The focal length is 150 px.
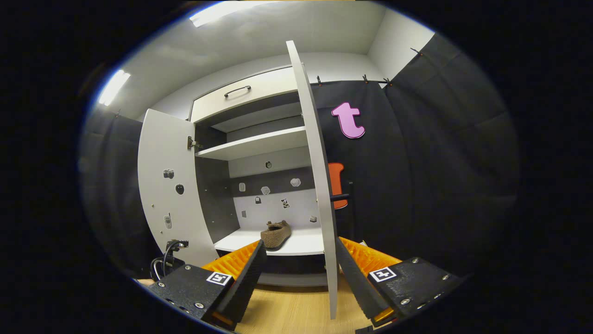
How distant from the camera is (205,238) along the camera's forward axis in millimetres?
444

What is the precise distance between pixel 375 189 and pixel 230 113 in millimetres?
916

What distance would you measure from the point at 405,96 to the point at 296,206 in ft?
3.91

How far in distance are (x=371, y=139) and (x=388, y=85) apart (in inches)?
27.45

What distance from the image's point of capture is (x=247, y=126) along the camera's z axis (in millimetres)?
779

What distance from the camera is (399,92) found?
813 millimetres

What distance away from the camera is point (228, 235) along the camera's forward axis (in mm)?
615

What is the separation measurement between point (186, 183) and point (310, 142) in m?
0.51

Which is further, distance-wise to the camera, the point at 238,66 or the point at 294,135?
the point at 238,66

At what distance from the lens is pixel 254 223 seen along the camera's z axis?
0.75m

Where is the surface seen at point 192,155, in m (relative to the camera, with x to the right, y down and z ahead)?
(-0.429, -0.072, 0.492)

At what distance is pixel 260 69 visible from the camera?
3.508 ft

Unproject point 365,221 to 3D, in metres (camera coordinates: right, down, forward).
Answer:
(0.426, 0.358, 0.810)

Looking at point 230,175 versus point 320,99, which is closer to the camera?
point 230,175

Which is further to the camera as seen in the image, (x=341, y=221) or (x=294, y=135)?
(x=341, y=221)

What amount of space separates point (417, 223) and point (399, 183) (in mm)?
371

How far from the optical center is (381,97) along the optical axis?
88.6cm

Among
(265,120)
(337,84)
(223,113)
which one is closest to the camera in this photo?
(223,113)

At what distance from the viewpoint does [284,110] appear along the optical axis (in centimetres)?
64.1

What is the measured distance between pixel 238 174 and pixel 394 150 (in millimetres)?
1001

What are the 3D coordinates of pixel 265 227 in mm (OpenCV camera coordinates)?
(-174, 348, 739)

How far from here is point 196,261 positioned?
0.34 m

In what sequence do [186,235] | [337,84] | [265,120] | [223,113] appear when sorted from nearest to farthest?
[186,235] < [223,113] < [265,120] < [337,84]
